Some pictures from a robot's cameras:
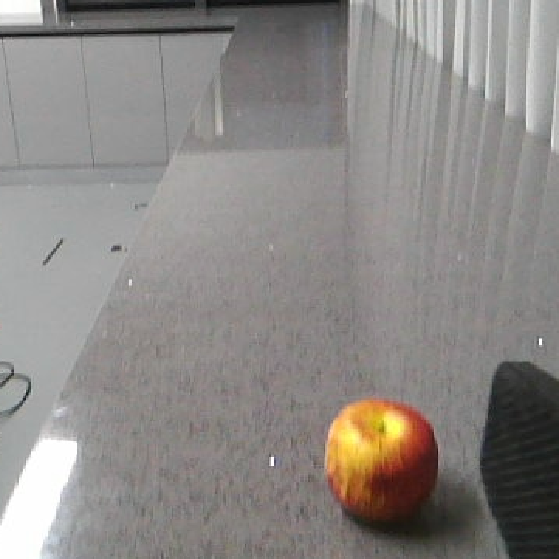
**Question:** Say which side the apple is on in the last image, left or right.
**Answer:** right

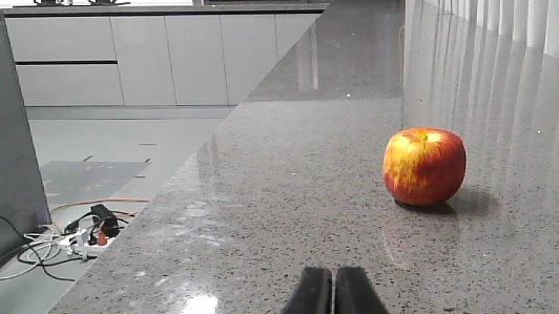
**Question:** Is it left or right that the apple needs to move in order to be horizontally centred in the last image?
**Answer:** left

